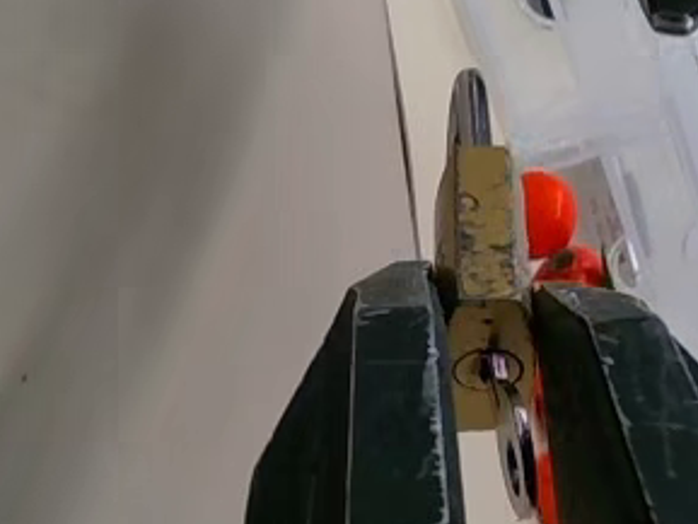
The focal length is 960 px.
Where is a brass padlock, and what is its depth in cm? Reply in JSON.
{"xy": [479, 237], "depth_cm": 10.3}
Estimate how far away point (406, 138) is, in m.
0.38
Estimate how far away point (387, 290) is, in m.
0.10
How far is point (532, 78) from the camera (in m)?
0.52
